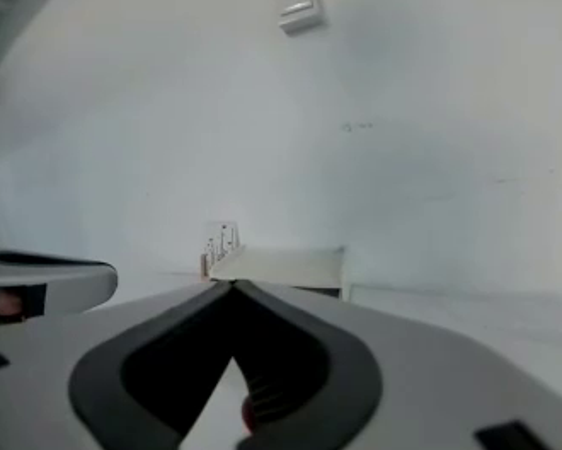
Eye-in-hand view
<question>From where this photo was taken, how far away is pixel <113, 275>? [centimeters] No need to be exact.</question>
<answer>14 centimeters</answer>
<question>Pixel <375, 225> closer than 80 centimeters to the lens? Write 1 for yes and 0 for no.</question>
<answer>1</answer>
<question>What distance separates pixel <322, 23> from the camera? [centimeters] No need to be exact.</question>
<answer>41 centimeters</answer>
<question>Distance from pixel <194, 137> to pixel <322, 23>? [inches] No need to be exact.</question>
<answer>15 inches</answer>
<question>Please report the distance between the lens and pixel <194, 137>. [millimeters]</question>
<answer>568 millimeters</answer>
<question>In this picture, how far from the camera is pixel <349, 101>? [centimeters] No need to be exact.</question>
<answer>44 centimeters</answer>
